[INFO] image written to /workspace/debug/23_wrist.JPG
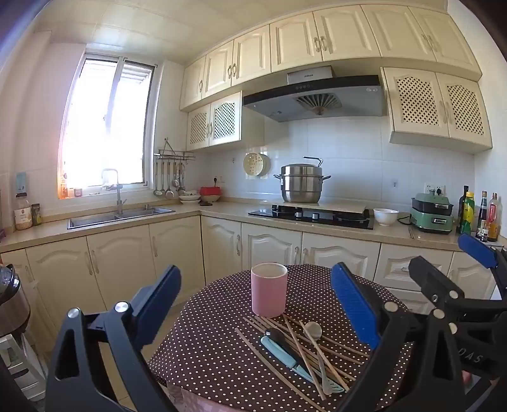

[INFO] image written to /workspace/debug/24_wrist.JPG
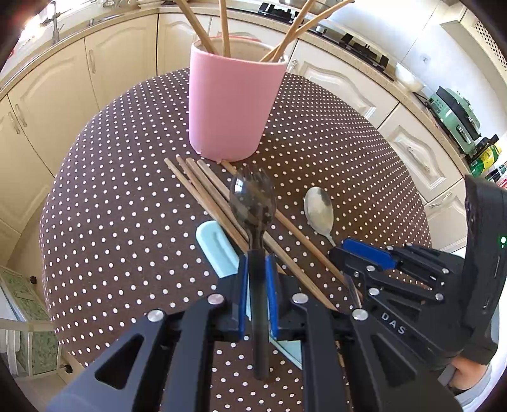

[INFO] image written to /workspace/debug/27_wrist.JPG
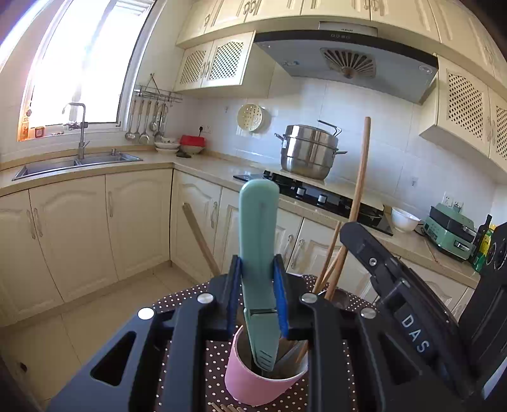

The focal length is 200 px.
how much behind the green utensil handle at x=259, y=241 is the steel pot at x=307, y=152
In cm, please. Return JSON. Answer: {"result_cm": 75.1}
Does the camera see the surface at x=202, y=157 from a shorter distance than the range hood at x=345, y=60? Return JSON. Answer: {"result": false}
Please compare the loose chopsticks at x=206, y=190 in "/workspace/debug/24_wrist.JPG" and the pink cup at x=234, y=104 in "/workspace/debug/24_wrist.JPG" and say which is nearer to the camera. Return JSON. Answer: {"result": "pink cup"}
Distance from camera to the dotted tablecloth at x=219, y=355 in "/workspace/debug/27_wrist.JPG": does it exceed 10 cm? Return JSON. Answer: {"result": true}
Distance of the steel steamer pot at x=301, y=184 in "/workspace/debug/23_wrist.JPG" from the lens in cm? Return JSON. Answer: {"result_cm": 117.2}
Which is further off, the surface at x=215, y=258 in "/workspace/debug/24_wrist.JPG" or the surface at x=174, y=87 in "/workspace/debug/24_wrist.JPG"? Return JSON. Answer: {"result": "surface at x=174, y=87 in \"/workspace/debug/24_wrist.JPG\""}
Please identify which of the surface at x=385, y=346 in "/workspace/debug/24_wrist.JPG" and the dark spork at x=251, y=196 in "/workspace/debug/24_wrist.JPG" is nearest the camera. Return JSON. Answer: {"result": "surface at x=385, y=346 in \"/workspace/debug/24_wrist.JPG\""}
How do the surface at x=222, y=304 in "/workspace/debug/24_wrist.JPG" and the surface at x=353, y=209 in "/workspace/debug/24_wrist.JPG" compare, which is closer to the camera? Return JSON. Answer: {"result": "surface at x=222, y=304 in \"/workspace/debug/24_wrist.JPG\""}
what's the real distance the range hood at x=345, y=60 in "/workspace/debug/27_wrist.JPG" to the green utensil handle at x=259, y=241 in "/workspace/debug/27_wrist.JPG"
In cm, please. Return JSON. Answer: {"result_cm": 109.3}
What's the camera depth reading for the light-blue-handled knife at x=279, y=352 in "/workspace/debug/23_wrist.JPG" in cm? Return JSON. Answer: {"result_cm": 27.9}
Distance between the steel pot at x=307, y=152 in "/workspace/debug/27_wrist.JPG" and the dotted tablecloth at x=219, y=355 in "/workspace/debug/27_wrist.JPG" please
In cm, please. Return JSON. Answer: {"result_cm": 85.6}
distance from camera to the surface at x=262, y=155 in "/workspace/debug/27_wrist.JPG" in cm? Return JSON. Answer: {"result_cm": 140.5}
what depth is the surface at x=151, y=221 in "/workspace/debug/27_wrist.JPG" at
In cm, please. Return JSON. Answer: {"result_cm": 106.7}
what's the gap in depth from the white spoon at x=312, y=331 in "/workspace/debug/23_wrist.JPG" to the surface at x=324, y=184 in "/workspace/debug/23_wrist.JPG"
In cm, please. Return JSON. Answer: {"result_cm": 111.7}
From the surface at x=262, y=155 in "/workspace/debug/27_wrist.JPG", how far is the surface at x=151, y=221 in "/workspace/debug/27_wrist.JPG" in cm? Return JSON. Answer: {"result_cm": 89.4}
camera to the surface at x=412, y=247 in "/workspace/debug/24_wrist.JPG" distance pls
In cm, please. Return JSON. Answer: {"result_cm": 14.4}
